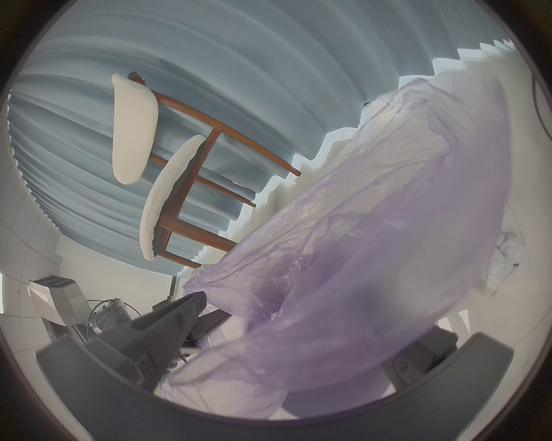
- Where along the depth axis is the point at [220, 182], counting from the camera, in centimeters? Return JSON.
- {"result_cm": 72.7}
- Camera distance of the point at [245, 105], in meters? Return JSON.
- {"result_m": 0.387}
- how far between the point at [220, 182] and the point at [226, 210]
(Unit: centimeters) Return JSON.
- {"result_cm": 20.5}
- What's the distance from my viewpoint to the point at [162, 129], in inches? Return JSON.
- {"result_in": 18.8}
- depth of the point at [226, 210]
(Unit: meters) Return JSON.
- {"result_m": 0.884}
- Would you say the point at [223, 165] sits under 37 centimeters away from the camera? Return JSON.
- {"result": false}
